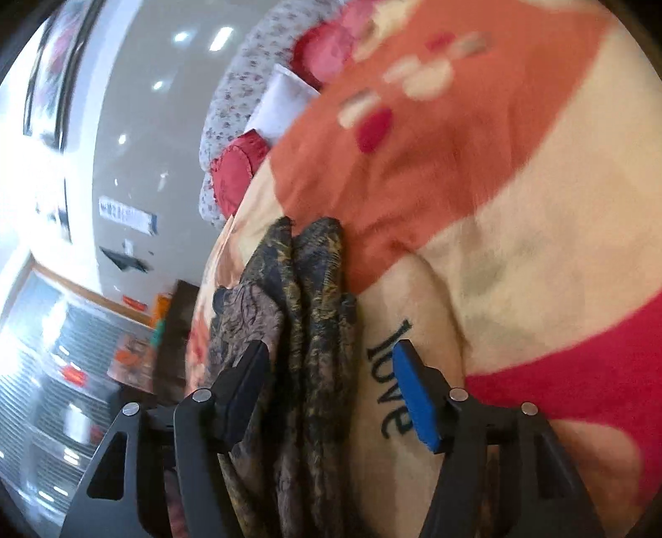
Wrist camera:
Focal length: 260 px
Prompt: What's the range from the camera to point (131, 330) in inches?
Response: 79.4 inches

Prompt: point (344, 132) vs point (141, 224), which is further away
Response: point (141, 224)

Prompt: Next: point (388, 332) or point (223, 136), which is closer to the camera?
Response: point (388, 332)

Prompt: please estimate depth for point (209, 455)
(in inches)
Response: 1.8 inches

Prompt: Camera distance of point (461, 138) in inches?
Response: 4.2 inches

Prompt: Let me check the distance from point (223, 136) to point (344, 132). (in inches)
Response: 35.2 inches

